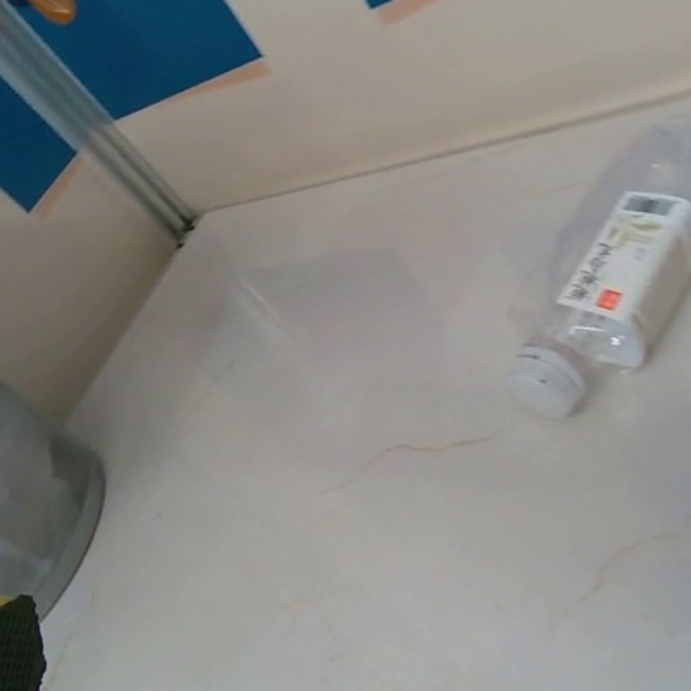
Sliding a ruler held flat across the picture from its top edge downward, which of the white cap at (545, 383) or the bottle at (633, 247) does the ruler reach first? the bottle
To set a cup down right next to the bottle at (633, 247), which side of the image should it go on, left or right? right
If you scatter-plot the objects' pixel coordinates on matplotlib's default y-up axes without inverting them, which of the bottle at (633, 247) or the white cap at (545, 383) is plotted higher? the white cap
